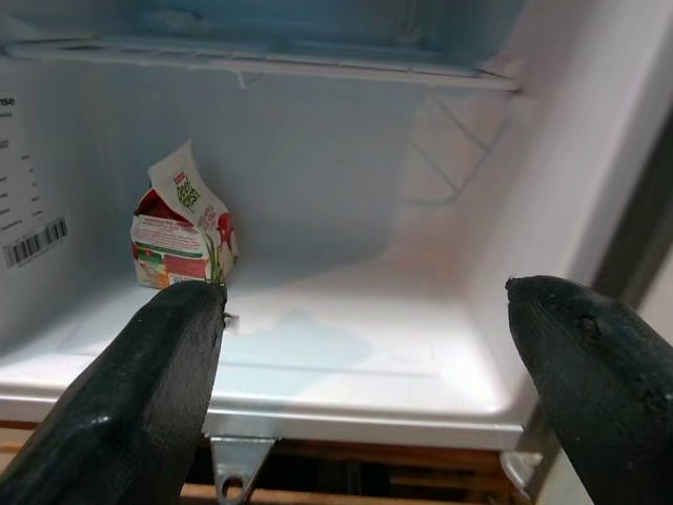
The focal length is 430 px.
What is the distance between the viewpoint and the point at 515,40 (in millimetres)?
289

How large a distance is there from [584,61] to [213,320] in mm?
222

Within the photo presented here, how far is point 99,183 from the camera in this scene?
1.264 ft

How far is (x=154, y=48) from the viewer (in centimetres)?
34.1

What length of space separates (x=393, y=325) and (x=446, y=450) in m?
0.102

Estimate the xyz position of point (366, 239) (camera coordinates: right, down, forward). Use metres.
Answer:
(0.031, -0.008, 0.445)

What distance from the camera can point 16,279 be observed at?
0.984 feet

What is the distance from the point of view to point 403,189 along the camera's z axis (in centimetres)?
42.3

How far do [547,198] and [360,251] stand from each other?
0.230 metres

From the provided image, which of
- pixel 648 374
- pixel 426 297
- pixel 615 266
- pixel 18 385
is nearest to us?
pixel 648 374

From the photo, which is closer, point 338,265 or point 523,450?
point 523,450

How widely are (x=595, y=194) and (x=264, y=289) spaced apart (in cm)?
26.7

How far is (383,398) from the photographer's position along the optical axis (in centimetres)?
28.7

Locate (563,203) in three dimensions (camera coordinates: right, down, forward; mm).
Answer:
(121, -23, 226)

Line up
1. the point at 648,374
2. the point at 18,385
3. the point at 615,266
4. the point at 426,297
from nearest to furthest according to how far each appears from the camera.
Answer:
1. the point at 648,374
2. the point at 615,266
3. the point at 18,385
4. the point at 426,297

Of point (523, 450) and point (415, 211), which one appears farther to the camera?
point (415, 211)

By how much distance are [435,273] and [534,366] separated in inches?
13.31

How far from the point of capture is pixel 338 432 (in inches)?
11.09

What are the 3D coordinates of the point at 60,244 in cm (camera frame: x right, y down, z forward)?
(-22.4, -0.2, 34.4)

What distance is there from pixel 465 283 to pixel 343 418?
0.555 ft

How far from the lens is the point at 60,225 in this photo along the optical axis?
34.4 centimetres

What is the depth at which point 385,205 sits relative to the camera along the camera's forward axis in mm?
431
